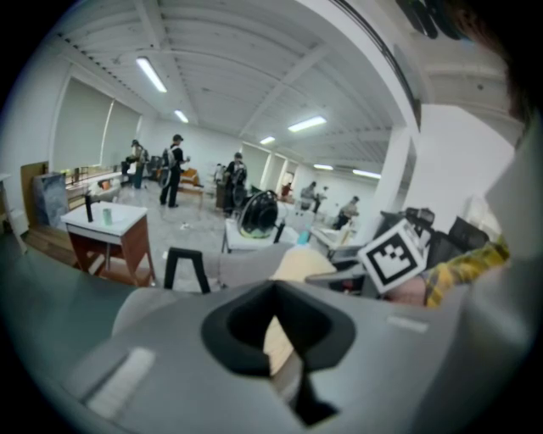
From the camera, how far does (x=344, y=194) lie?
15.430 feet

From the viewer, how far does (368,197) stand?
13.286 ft

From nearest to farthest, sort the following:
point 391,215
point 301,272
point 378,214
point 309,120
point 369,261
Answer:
point 369,261, point 301,272, point 391,215, point 378,214, point 309,120

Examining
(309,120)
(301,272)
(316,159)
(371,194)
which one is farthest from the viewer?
(316,159)

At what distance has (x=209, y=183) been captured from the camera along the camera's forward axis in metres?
4.758

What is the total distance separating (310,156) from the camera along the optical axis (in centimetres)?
495.2

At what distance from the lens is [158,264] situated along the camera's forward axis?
3.855 feet

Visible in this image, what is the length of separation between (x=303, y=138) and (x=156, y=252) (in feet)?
15.935

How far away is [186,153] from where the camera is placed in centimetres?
404.1

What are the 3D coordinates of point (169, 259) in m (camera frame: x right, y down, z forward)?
(-0.363, 0.150, 0.365)

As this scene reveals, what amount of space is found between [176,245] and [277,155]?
469.6 cm

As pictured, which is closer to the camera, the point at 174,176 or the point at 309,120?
the point at 309,120

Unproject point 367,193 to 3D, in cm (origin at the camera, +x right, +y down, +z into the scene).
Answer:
(354.7, -88.3, 406.4)

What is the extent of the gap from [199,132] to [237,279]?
5.635 m

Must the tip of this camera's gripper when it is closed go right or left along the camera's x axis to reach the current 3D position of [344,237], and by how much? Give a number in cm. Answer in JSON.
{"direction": "right", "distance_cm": 77.9}

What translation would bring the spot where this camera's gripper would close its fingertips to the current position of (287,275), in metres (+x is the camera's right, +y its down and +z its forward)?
(0.024, 0.073, 0.149)

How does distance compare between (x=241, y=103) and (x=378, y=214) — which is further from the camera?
(x=241, y=103)

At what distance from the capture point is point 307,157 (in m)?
4.937

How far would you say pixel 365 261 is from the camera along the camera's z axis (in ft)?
0.467

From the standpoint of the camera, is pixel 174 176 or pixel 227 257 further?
pixel 174 176

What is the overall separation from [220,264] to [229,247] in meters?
0.410

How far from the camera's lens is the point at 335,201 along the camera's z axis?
4.960m

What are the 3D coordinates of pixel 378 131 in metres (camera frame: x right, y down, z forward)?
(2.091, -1.689, 1.786)

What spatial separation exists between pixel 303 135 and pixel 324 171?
7.006ft

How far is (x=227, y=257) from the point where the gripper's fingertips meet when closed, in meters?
0.356

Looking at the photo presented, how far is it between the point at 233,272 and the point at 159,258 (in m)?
1.595

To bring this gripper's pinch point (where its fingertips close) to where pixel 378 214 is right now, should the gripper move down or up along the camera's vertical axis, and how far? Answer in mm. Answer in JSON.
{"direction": "up", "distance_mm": 87}
